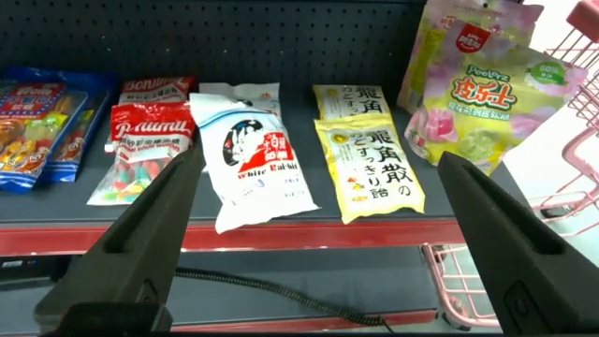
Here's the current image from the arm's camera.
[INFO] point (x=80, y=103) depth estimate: 477 mm
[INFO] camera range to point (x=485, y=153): 447 mm
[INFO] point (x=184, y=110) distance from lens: 468 mm
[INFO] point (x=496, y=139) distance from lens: 429 mm
